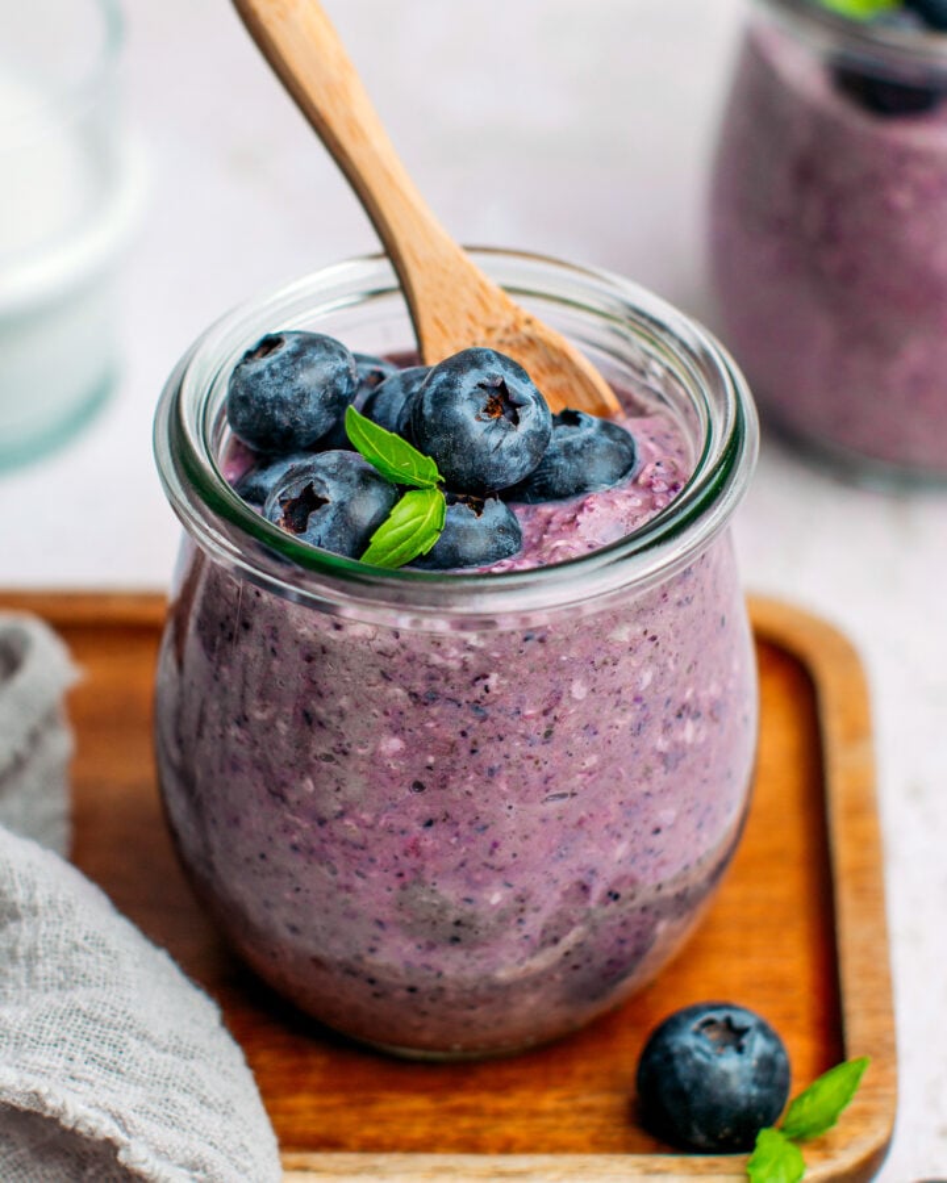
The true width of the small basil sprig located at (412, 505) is 0.01 metres.
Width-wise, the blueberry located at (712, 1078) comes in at 0.02 metres.
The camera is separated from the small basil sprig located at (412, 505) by 0.27 metres.
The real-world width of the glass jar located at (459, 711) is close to 0.07 metres.
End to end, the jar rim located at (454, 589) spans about 0.07 metres.
